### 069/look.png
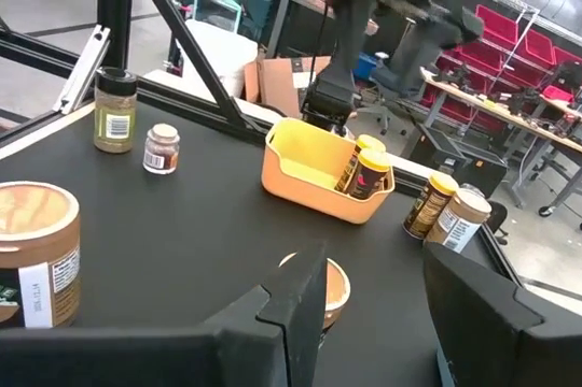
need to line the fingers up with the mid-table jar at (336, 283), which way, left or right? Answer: left
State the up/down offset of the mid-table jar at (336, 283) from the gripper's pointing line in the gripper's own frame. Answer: 10 cm down
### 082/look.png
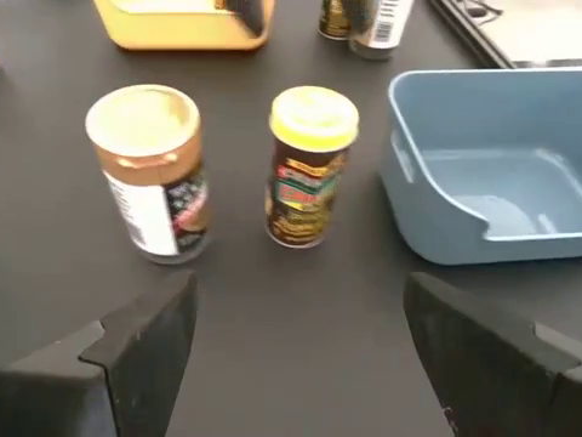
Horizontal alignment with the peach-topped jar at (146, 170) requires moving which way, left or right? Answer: left
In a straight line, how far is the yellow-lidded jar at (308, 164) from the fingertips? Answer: about 13 cm
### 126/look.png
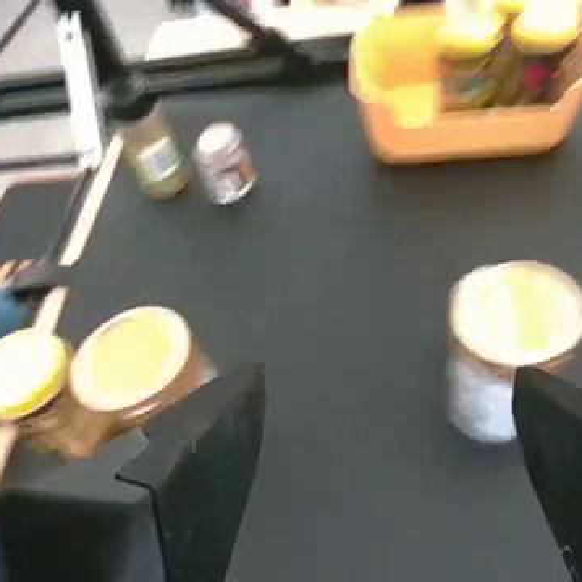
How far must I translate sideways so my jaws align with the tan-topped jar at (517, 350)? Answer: 7 cm right
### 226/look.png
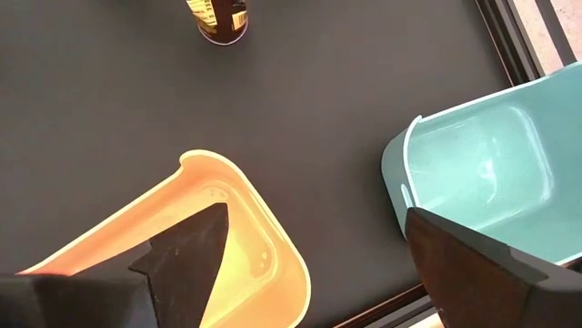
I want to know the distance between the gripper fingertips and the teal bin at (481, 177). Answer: about 28 cm
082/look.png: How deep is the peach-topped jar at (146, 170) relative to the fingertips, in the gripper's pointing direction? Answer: about 10 cm
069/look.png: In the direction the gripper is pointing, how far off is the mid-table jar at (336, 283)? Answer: about 13 cm
